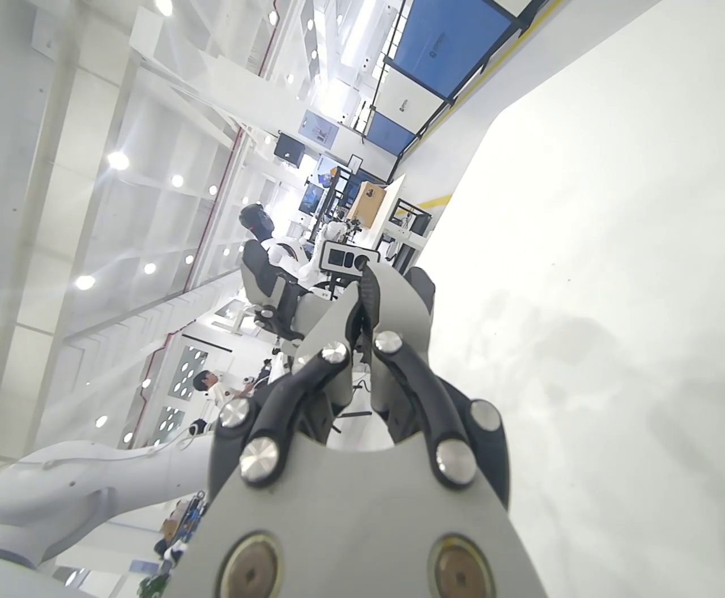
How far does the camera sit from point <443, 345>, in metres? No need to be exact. approx. 0.4 m
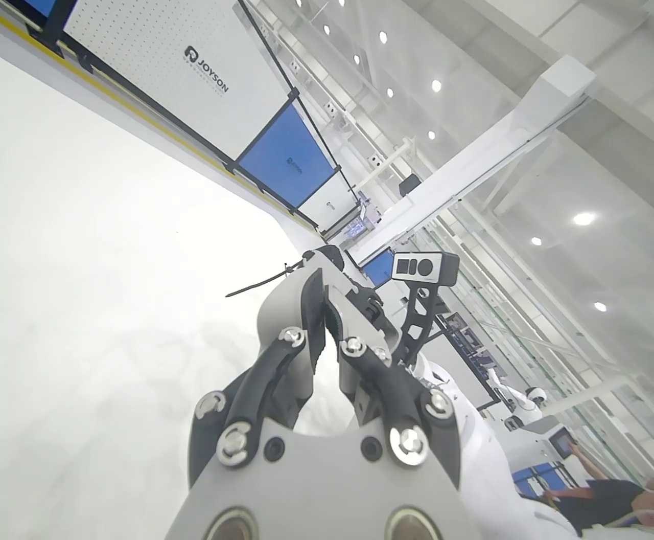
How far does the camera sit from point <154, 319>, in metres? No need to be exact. approx. 0.2 m
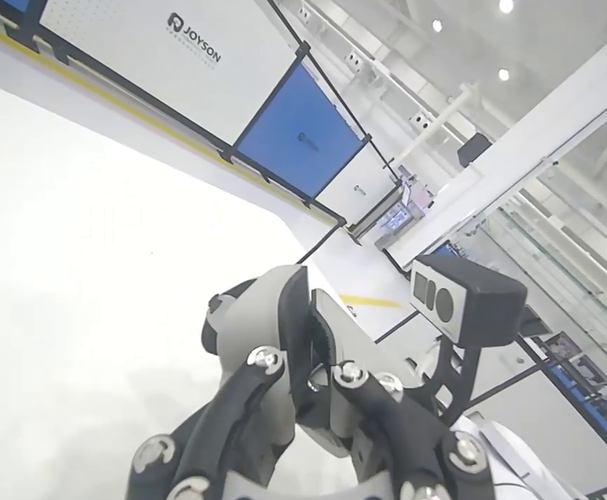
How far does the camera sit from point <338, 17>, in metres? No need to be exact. approx. 5.2 m
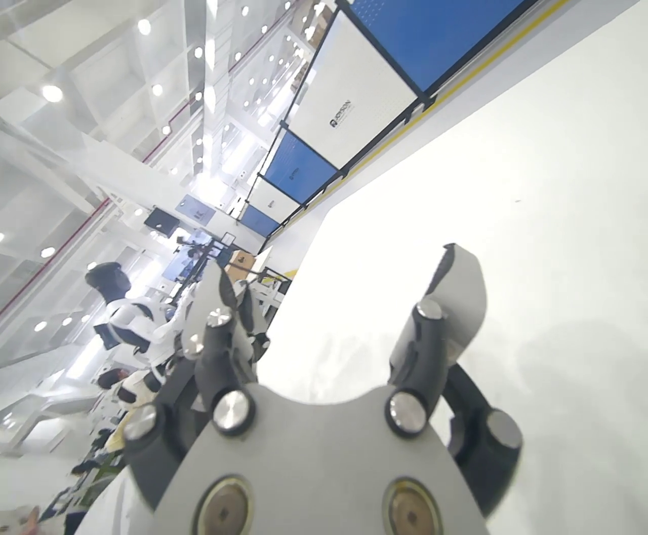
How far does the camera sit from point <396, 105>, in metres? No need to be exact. approx. 2.3 m
